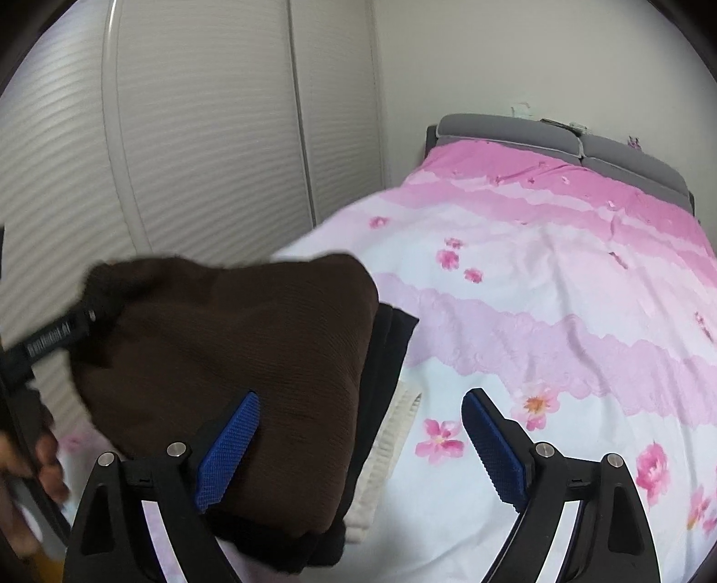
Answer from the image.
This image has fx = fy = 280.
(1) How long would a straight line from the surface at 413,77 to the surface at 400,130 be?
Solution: 44.3 cm.
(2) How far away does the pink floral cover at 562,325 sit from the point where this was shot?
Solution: 29.8 cm.
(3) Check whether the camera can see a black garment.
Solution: Yes.
